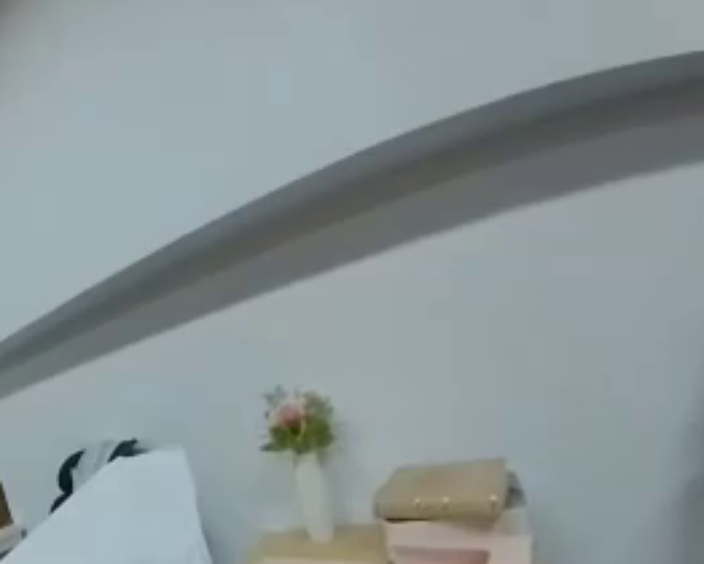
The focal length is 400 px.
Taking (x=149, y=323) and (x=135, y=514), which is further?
(x=149, y=323)

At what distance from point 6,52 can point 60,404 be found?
1411 mm

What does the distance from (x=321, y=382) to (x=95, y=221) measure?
0.73m

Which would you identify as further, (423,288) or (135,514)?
(423,288)

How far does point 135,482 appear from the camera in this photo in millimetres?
270

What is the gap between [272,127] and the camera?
0.88 meters

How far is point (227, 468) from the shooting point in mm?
966

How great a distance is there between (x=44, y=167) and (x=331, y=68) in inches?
34.92

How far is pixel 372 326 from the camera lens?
3.119 ft

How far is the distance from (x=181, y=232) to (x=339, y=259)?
0.37 meters

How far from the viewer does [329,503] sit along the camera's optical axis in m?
0.85

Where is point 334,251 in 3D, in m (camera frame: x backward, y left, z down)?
(-0.986, 0.039, -0.070)

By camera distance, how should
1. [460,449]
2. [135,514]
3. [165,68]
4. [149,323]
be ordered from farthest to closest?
[149,323], [165,68], [460,449], [135,514]

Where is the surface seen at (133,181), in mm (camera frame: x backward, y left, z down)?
(-945, 519, -283)

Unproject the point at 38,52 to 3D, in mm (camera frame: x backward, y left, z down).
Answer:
(-1108, 949, -888)

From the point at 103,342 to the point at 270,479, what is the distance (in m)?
0.67

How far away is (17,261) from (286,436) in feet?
3.39

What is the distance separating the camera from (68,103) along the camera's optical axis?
103.7 centimetres

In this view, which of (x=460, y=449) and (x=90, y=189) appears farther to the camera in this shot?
(x=90, y=189)

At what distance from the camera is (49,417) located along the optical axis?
3.612ft

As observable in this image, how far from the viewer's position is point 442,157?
968mm

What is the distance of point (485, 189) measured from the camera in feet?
3.10

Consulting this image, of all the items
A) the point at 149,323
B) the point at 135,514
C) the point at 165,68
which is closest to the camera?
the point at 135,514
